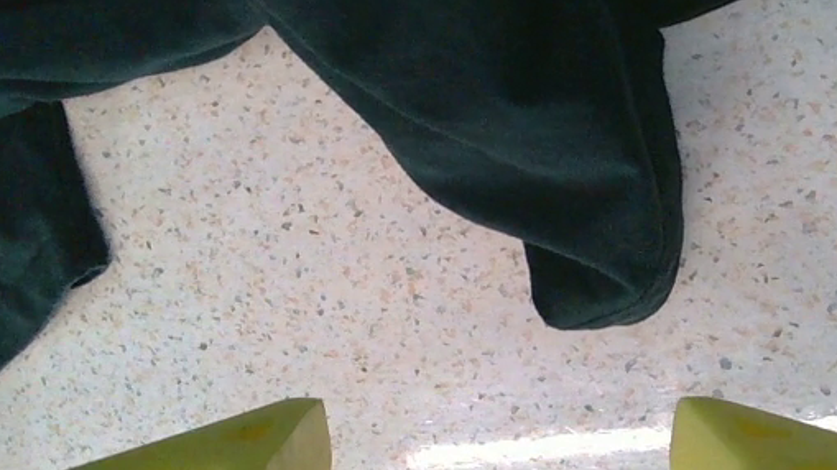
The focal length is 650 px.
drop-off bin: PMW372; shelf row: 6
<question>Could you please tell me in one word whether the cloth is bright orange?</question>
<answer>No.</answer>
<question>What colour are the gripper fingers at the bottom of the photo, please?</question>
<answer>Yellow, with a greenish tint.</answer>
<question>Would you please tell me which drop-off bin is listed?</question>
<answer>PMW372.</answer>
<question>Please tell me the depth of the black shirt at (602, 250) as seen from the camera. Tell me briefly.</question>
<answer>It's 6.3 inches away.</answer>
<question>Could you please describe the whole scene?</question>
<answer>A piece of dark fabric, possibly a garment, lies loosely across a pale, speckled surface. Two gripper fingers reach in from the bottom corners, and a bright reflection shows on the surface between them.</answer>
